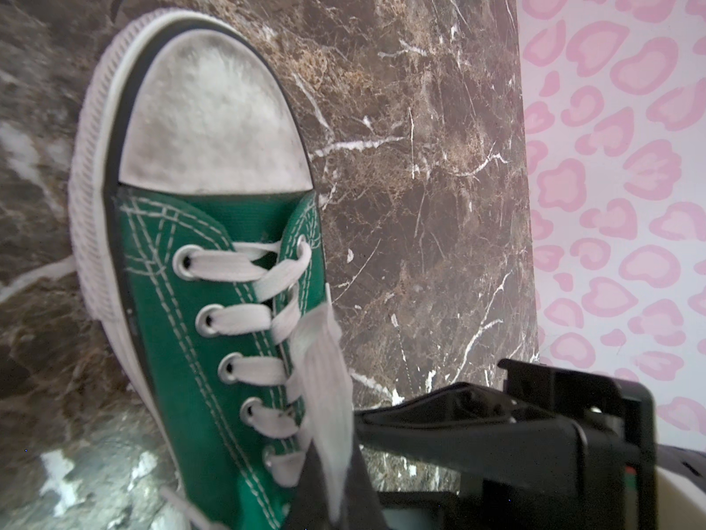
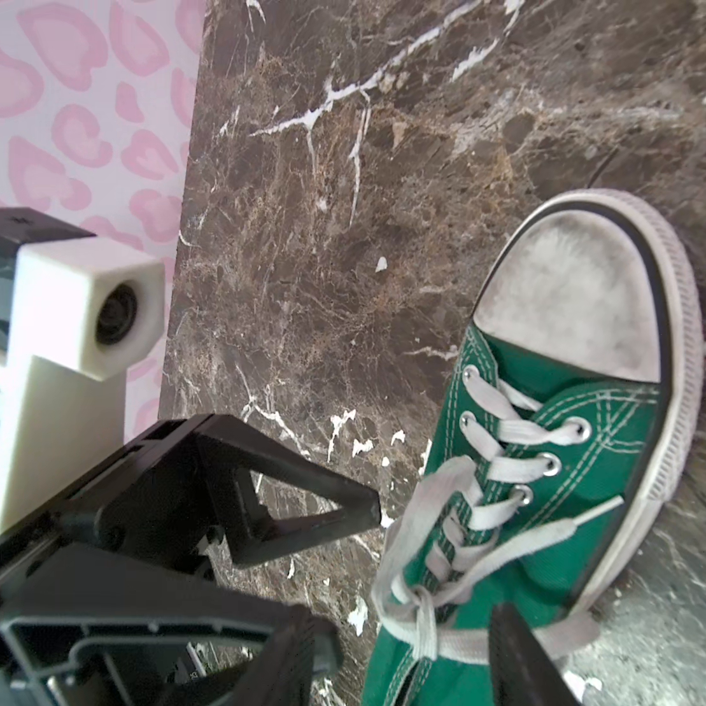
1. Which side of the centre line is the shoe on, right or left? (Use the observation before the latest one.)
left
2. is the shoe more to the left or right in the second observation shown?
right
